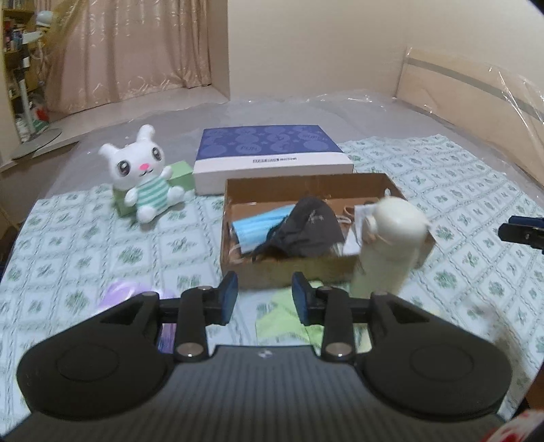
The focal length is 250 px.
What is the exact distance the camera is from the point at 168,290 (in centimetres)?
35.6

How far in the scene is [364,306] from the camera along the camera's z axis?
0.090 m

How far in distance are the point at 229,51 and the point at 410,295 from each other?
128.5cm

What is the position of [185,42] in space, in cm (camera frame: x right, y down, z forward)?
(-58.3, -128.1, 149.6)

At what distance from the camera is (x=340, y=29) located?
1.159 meters

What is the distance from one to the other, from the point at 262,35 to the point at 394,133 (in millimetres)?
831

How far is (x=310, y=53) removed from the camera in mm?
1215

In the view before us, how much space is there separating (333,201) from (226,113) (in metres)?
0.708

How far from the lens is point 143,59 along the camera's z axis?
1.499 m

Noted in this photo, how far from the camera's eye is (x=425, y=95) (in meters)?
1.312

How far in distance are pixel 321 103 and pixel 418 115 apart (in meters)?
0.615

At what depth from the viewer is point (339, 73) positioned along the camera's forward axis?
4.405ft

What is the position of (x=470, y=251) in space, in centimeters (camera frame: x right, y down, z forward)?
(43.4, 7.6, 39.8)

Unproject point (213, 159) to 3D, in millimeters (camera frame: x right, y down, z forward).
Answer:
(-116, -125, 557)

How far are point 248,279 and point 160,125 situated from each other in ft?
2.829

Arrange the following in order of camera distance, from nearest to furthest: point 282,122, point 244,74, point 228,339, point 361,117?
point 228,339
point 282,122
point 361,117
point 244,74

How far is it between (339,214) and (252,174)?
19.8cm

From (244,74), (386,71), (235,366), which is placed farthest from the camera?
(386,71)

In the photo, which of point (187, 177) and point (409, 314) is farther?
point (187, 177)

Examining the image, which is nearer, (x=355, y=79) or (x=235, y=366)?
(x=235, y=366)

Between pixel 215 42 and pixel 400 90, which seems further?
pixel 400 90

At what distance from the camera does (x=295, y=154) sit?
57.7cm

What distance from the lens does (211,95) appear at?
1421 millimetres
